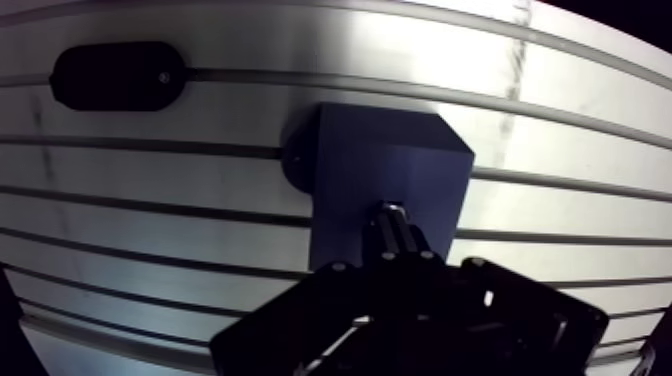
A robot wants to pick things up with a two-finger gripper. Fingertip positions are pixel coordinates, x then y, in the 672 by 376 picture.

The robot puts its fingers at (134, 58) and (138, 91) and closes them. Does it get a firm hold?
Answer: No

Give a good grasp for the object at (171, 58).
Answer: [[113, 25], [118, 122]]

